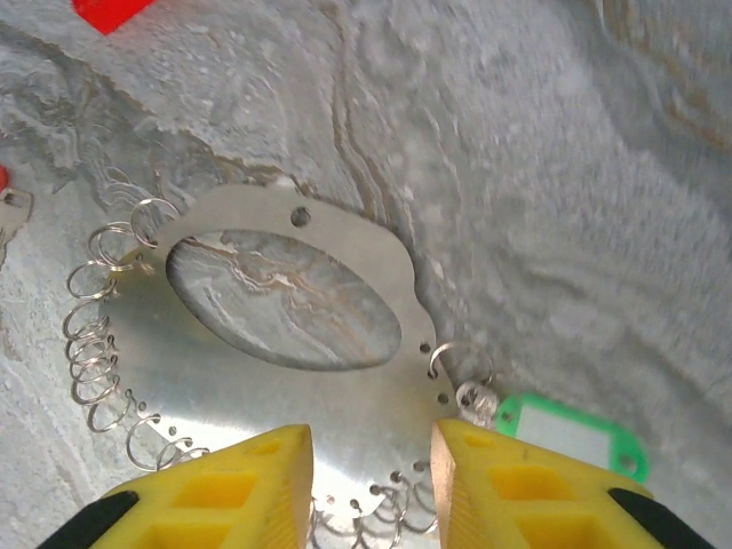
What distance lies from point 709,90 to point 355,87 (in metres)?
0.134

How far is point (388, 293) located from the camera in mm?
179

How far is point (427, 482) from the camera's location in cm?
16.6

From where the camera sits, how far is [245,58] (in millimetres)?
214

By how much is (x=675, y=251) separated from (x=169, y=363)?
0.209 meters

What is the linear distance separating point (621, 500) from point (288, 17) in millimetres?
226

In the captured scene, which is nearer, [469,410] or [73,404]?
[469,410]

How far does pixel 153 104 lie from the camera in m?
0.226

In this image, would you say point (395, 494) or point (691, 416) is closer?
point (691, 416)

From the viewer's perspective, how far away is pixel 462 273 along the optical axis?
6.79 inches

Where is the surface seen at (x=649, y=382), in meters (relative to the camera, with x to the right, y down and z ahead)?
(0.096, 0.037, 0.150)

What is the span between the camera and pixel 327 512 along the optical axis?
0.174m

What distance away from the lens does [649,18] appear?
0.166m

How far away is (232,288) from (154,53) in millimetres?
136

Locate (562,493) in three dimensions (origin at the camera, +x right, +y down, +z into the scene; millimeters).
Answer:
(29, 32, 65)

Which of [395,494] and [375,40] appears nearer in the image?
[395,494]

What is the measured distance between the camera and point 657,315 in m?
0.152

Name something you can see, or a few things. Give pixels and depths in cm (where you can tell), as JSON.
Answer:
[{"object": "plate", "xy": [366, 406], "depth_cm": 17.6}, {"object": "green key", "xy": [575, 443], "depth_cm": 15.4}, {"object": "keyring", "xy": [460, 361]}]
